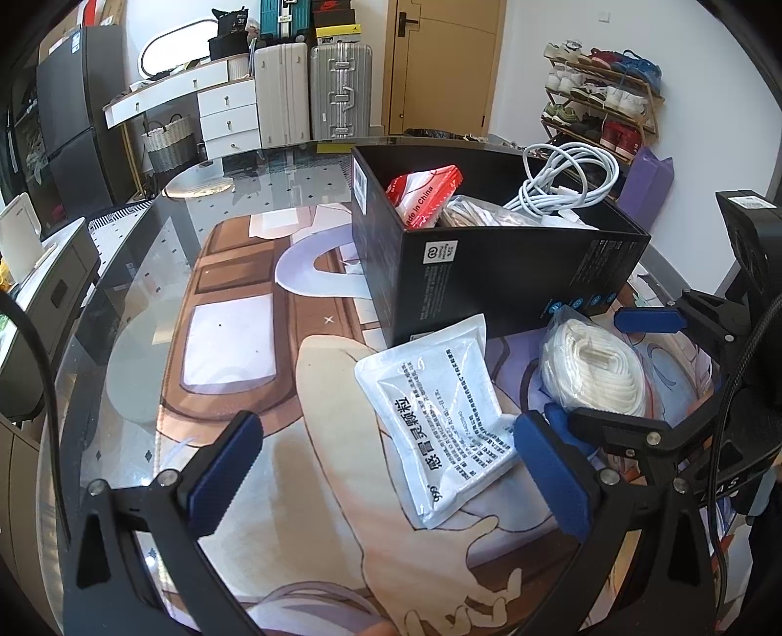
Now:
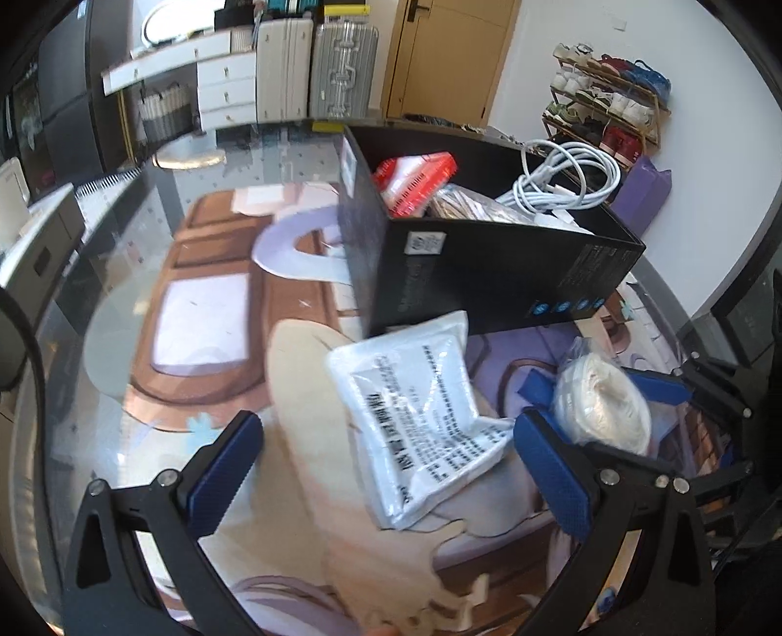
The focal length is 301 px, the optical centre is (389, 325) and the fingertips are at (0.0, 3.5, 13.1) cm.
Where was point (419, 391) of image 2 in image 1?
[443, 394]
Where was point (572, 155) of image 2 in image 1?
[571, 155]
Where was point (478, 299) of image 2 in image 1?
[494, 302]
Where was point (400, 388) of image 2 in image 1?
[425, 392]
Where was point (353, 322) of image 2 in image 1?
[376, 333]
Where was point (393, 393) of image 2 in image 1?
[419, 397]
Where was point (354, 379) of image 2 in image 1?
[381, 386]
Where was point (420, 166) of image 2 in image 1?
[428, 180]
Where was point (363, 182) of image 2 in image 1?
[376, 199]
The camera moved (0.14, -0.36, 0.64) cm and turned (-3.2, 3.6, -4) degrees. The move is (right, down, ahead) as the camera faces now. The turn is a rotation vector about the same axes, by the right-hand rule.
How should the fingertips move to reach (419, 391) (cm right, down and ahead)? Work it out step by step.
Same point in image 1: (443, 394)
Lens distortion: small
With the camera's turn undone = (443, 394) rotated by (3.2, -3.6, 4) degrees = (419, 379)
Disparity in y = 379 - 391 = -12 px
Pixels from centre = 379 - 325 = 54 px
Depth = (focal length * move down - pixels from centre * move ahead) / disparity = (301 * (-0.36) - 54 * 0.64) / (-12) = (-108.36 - 34.56) / (-12) = -142.92 / (-12) = 11.9 cm
Right of the camera = (x - centre x) * depth / focal length = (419 - 389) * 11.9 / 301 = 1.2 cm
Down from the camera = (y - centre y) * depth / focal length = (391 - 325) * 11.9 / 301 = 2.6 cm
Offset = (right, down, depth) - fingertips = (1.2, 2.6, 11.9) - (0.0, 3.5, 13.1) = (1.2, -0.9, -1.2) cm
Between the fingers? maybe
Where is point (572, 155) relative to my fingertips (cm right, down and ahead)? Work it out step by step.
Same point in image 1: (571, 155)
Lens distortion: too large to triangulate
Estimated depth ~ 14.4 cm
Right of the camera ~ 11.8 cm
Down from the camera ~ -10.9 cm
Offset = (right, down, depth) - fingertips = (11.8, -10.9, 14.4) - (0.0, 3.5, 13.1) = (11.8, -14.4, 1.3) cm
Between the fingers? no
